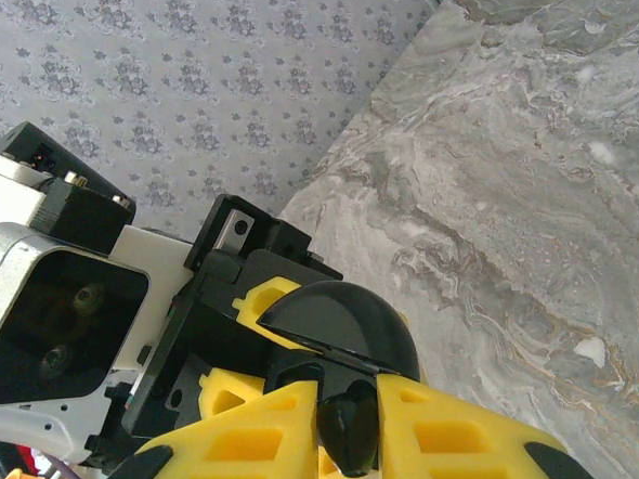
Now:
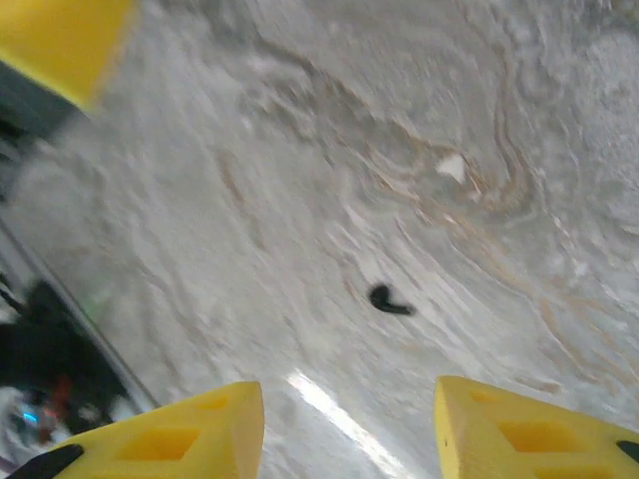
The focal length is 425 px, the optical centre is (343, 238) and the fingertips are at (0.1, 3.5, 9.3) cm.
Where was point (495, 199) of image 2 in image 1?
out of view
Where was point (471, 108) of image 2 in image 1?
[614, 293]
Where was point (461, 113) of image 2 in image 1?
[603, 296]
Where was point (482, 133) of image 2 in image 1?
[626, 320]
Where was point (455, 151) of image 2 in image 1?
[595, 334]
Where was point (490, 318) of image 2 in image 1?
out of view
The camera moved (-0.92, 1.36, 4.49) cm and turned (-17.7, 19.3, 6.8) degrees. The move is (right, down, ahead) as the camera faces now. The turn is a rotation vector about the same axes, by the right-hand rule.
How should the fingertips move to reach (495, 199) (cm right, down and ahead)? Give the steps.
Same point in image 1: out of view, so can't triangulate
Depth ≈ 27.8 cm
Right of the camera = (x - centre x) * depth / focal length = (495 - 343) * 27.8 / 425 = 9.9 cm
Down from the camera = (y - centre y) * depth / focal length = (199 - 238) * 27.8 / 425 = -2.6 cm
Offset = (right, down, depth) - fingertips = (9.9, -2.6, 27.8) - (0.1, 3.5, 9.3) = (9.8, -6.1, 18.5) cm
Between the fingers? no
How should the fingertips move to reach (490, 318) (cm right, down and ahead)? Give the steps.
Same point in image 1: out of view, so can't triangulate
Depth ≈ 26.3 cm
Right of the camera = (x - centre x) * depth / focal length = (490 - 343) * 26.3 / 425 = 9.1 cm
Down from the camera = (y - centre y) * depth / focal length = (318 - 238) * 26.3 / 425 = 5.0 cm
Offset = (right, down, depth) - fingertips = (9.1, 5.0, 26.3) - (0.1, 3.5, 9.3) = (9.0, 1.5, 17.0) cm
Between the fingers? no
